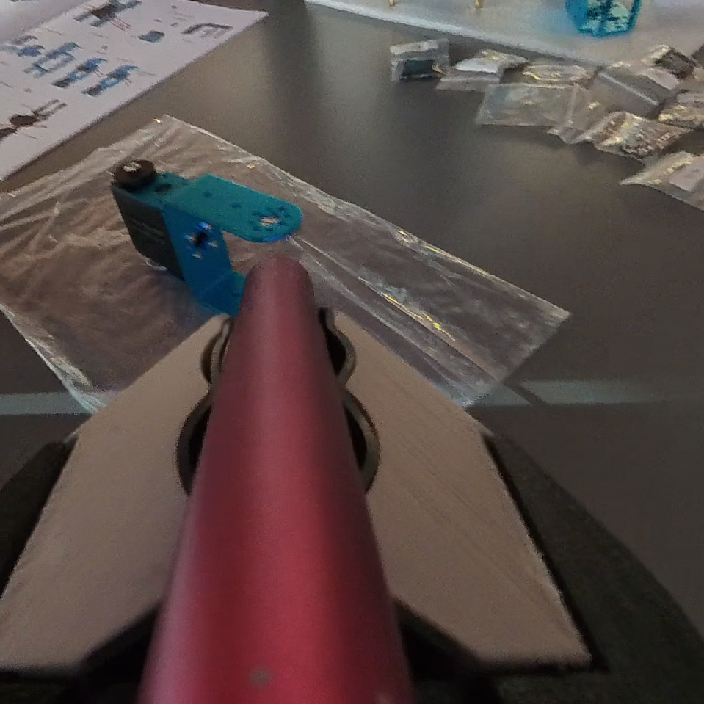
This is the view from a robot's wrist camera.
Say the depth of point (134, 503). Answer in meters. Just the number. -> 0.079
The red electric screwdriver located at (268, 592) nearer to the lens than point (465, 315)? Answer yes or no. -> yes
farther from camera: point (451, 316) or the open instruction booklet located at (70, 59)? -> open instruction booklet located at (70, 59)
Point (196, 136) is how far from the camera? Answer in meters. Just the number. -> 0.395
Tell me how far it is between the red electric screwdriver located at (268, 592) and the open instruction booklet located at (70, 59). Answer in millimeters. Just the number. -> 577
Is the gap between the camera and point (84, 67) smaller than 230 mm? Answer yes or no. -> no
